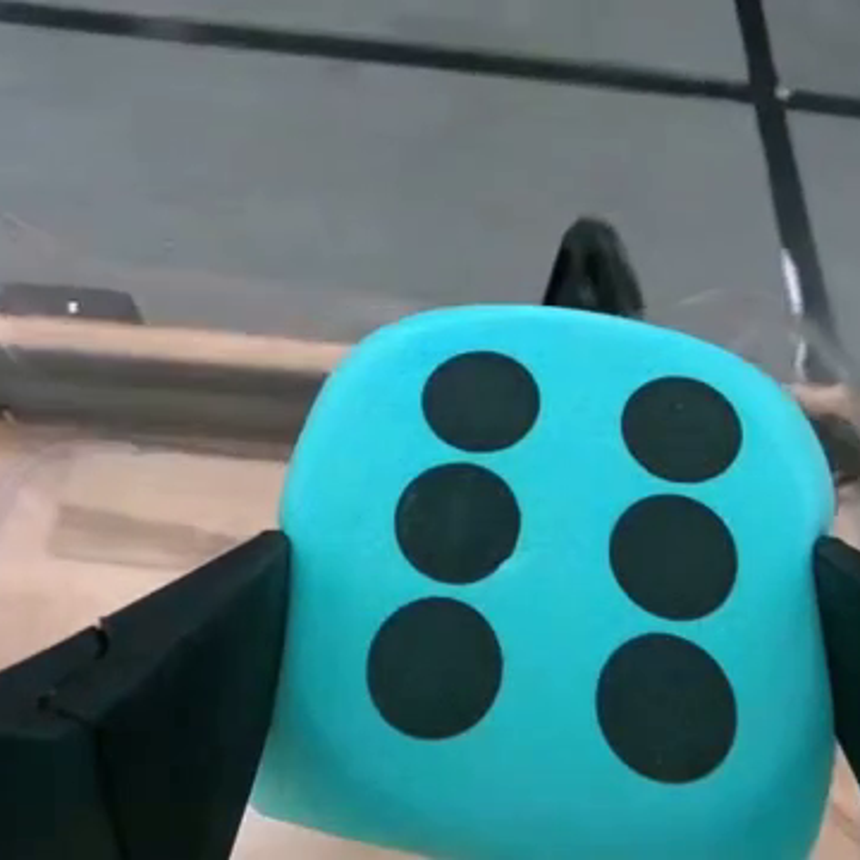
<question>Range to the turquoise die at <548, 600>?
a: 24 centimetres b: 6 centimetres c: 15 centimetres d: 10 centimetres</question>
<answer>d</answer>
